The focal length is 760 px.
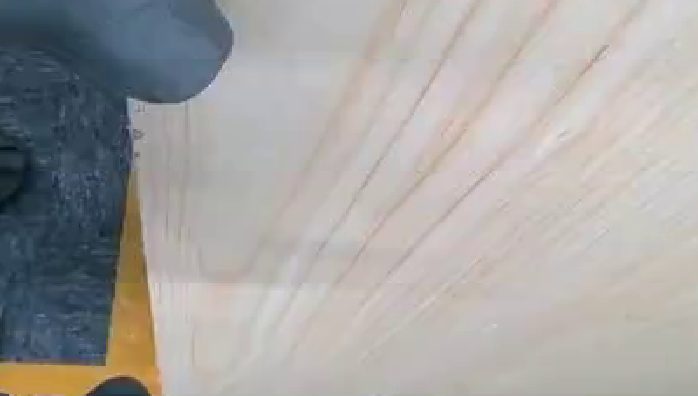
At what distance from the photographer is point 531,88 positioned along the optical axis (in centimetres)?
15.5

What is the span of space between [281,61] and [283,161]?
0.039 metres

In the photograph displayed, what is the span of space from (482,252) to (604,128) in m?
0.076

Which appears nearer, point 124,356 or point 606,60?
point 606,60

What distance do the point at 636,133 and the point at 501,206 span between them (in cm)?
4.3

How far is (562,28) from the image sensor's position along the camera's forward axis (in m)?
0.139

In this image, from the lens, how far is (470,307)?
0.295 meters

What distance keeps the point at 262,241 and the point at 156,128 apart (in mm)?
71

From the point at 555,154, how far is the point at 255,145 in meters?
0.068

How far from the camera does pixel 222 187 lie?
188 mm

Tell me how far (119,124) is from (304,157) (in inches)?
18.57

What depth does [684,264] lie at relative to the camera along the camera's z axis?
254 millimetres

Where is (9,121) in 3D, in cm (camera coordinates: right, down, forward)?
(-27.6, -6.3, 58.4)

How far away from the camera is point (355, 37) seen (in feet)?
0.448

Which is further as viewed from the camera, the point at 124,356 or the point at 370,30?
the point at 124,356

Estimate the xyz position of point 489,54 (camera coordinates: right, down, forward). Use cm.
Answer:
(2.5, -2.6, 14.5)

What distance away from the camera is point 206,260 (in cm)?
23.1

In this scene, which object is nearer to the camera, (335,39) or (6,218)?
(335,39)

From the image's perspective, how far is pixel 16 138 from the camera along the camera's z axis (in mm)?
578

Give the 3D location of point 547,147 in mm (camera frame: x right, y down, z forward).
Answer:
(43, -11, 179)

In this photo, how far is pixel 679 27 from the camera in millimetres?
141
